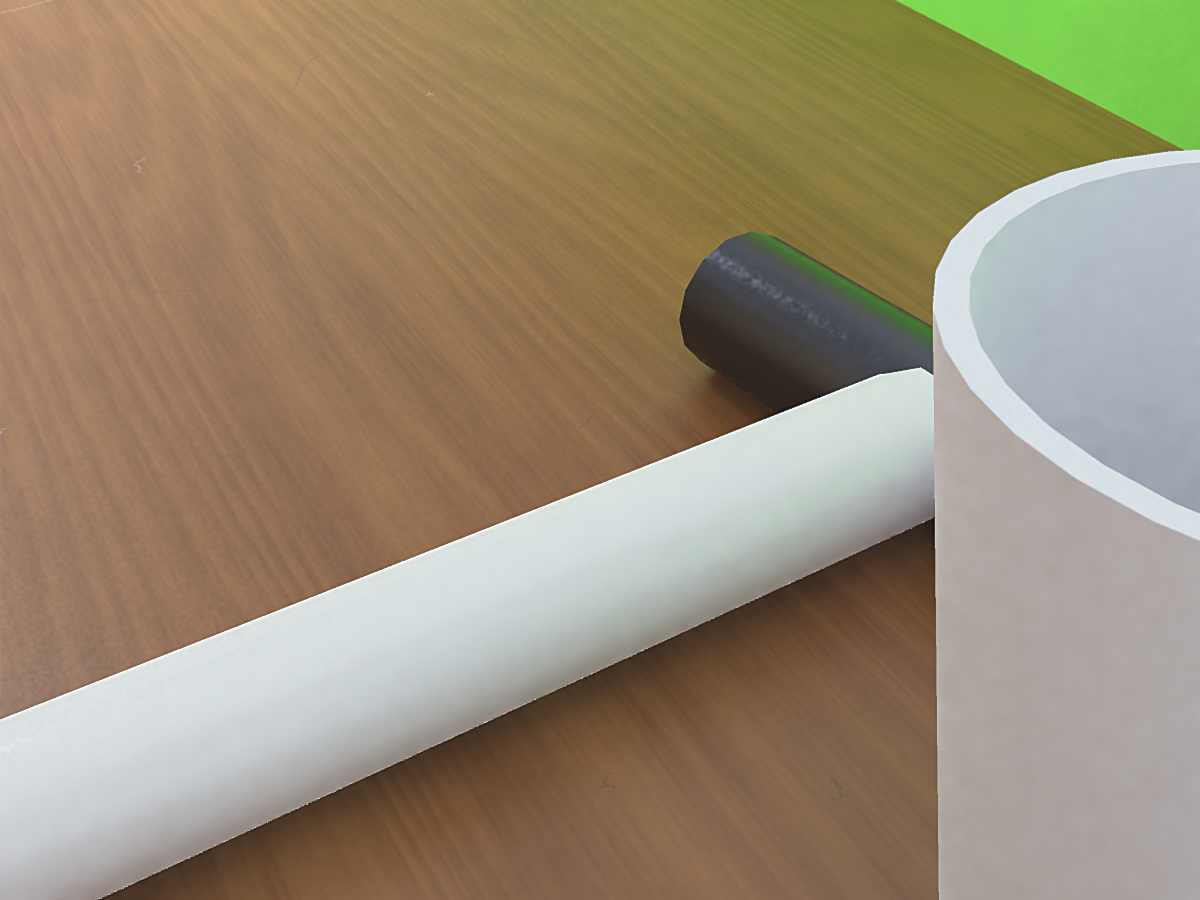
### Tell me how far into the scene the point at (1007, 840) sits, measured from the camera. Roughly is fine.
6 in.

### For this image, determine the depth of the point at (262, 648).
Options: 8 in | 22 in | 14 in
8 in

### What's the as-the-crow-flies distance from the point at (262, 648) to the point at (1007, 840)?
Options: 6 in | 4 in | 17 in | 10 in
4 in

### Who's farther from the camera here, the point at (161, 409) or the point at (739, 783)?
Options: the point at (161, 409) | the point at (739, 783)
the point at (161, 409)

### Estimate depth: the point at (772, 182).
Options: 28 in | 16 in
16 in

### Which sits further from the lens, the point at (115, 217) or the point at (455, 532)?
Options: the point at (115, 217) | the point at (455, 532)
the point at (115, 217)

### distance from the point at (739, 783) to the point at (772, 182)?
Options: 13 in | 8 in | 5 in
8 in

